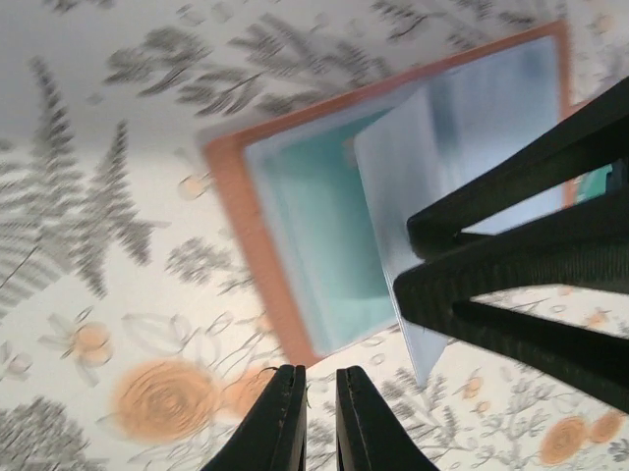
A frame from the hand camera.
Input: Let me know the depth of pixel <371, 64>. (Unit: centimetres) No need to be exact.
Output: 16 centimetres.
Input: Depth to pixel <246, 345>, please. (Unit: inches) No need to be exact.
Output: 7 inches.
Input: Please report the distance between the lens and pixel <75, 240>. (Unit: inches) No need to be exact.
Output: 6 inches.
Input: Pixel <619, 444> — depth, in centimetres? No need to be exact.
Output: 31 centimetres.
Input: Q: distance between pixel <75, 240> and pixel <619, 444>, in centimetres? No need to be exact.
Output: 38 centimetres.
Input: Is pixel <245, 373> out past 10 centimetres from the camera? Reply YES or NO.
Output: YES.
